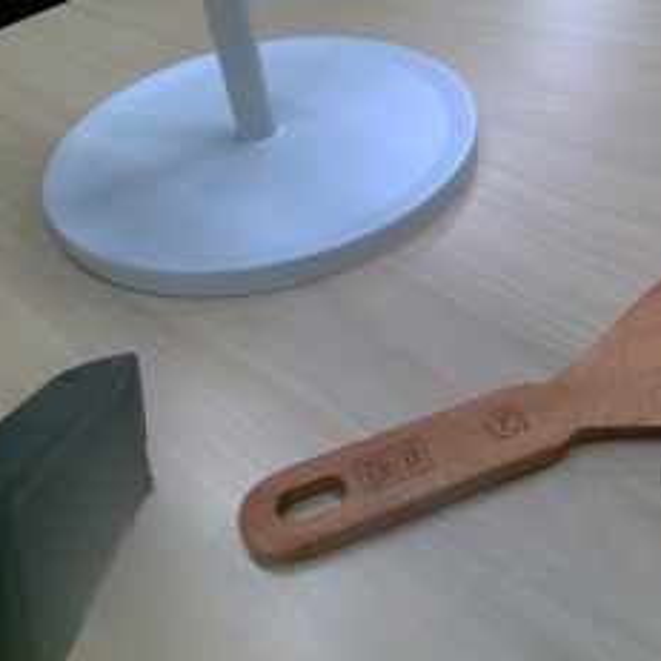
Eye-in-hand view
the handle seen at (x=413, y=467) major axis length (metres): 0.093
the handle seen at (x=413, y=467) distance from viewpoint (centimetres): 16.7
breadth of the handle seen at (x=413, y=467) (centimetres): 2.3
